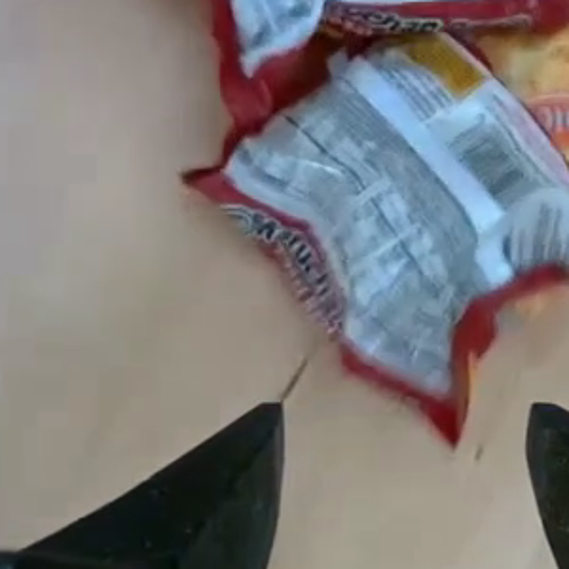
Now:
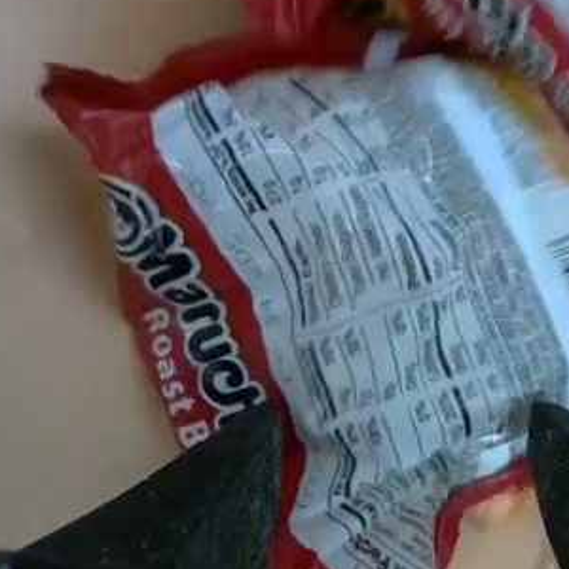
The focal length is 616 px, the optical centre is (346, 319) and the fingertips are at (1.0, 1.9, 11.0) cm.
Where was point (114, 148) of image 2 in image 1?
[218, 192]
